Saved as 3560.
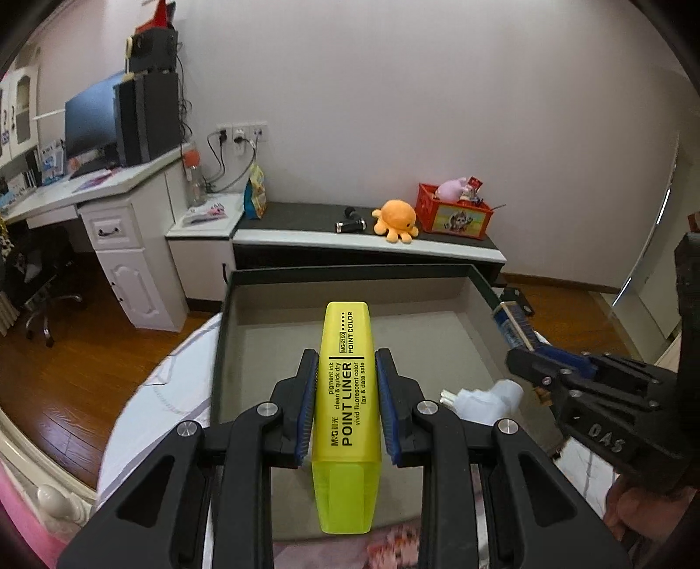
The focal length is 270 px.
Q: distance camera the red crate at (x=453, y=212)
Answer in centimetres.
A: 109.0
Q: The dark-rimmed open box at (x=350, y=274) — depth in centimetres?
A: 28.1
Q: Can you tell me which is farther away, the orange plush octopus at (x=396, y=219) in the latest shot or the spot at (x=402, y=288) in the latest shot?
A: orange plush octopus at (x=396, y=219) in the latest shot
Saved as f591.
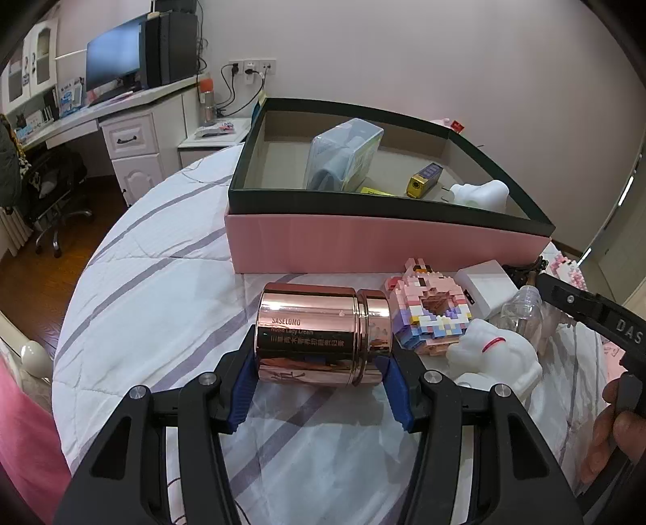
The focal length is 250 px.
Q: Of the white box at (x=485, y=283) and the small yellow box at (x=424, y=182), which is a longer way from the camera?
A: small yellow box
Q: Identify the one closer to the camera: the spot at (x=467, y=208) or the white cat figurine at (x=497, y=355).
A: white cat figurine at (x=497, y=355)
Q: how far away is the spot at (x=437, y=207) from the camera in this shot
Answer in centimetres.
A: 12.9
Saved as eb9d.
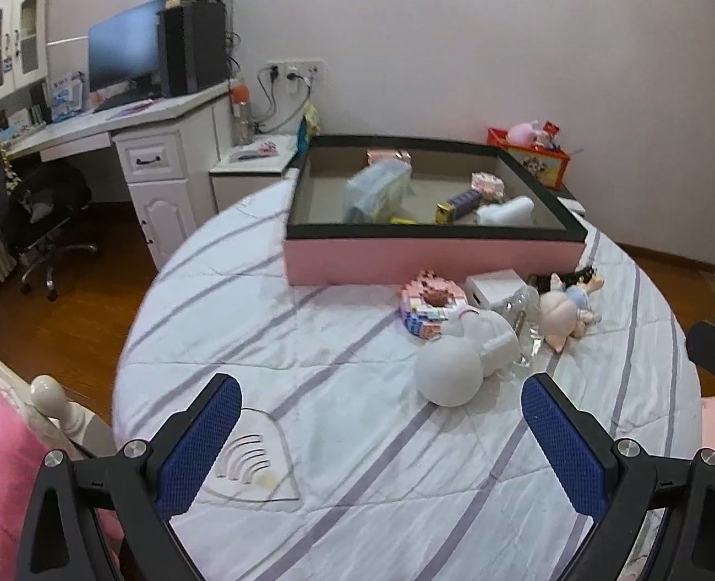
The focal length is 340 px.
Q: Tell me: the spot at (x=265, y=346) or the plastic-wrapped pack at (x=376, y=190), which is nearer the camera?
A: spot at (x=265, y=346)
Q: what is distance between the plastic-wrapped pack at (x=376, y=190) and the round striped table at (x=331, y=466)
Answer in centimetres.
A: 22.7
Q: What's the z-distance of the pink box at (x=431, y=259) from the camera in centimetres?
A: 27.7
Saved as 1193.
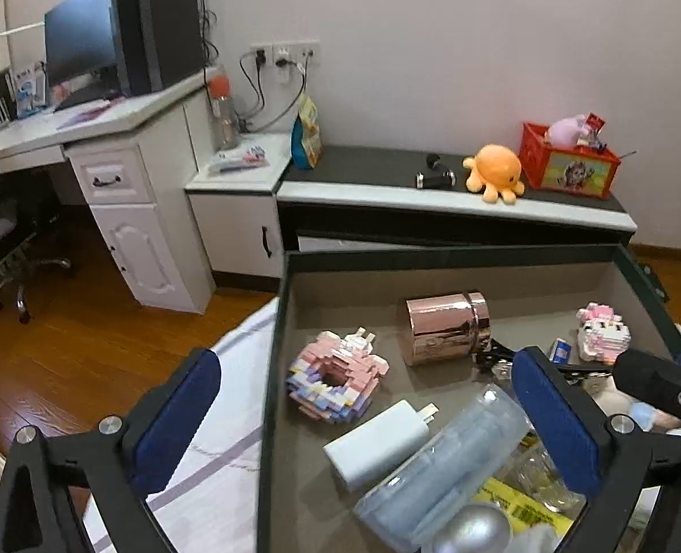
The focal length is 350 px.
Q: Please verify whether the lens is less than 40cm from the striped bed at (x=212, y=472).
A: yes
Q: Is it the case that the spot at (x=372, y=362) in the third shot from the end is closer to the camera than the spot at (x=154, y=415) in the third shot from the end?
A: no
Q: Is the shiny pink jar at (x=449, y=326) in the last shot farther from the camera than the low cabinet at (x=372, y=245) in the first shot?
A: no
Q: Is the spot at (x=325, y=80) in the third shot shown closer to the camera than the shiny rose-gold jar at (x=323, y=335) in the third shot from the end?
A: no
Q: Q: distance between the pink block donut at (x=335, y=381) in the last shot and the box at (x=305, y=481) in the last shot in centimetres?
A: 6.5
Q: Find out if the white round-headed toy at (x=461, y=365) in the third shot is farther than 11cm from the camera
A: yes
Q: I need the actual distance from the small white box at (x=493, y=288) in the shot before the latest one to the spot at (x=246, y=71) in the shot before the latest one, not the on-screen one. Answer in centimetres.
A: 146.5
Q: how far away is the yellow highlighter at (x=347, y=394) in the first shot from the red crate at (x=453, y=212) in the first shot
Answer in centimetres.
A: 116.7
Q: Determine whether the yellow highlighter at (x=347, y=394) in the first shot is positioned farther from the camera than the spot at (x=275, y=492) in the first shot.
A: no
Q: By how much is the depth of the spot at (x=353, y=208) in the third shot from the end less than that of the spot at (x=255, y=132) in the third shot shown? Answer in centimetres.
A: 124.6
